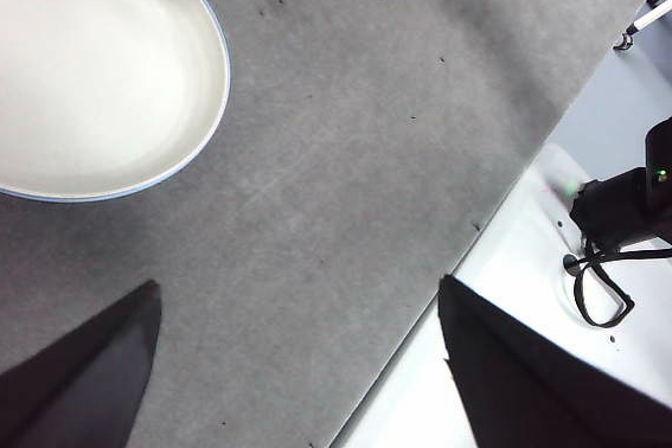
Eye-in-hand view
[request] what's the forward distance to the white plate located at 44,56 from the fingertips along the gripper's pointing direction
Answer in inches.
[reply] 9.2
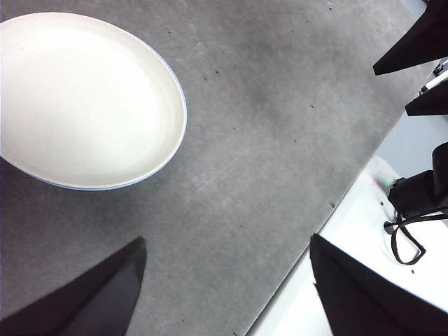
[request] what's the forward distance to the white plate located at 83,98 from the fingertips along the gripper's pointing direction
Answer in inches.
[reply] 9.6
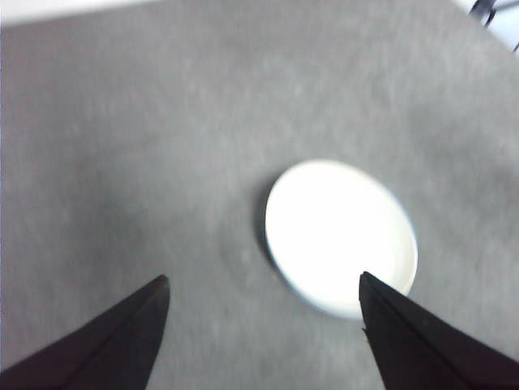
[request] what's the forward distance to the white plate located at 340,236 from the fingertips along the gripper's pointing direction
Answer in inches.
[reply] 13.1
